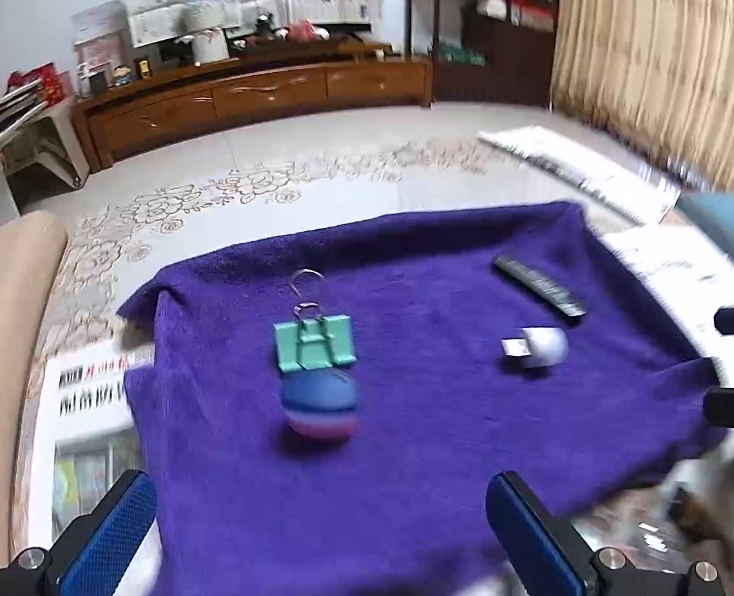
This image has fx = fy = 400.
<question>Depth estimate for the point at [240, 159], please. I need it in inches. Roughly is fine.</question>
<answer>The depth is 59 in.</answer>
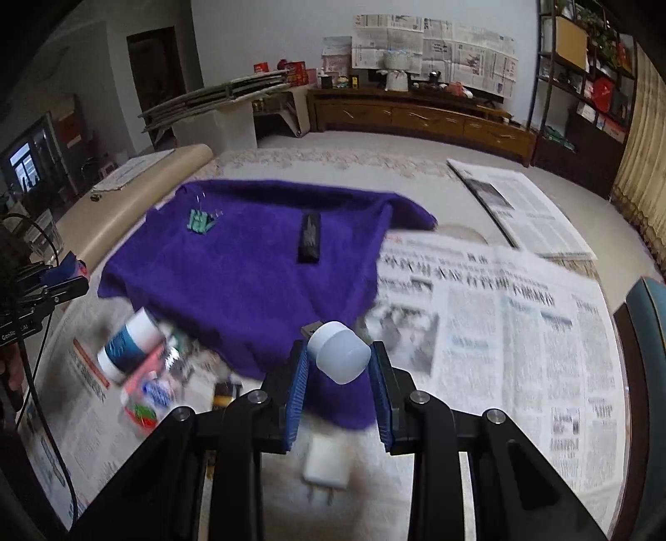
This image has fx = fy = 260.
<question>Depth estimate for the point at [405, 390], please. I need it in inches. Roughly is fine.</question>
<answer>The depth is 3 in.</answer>
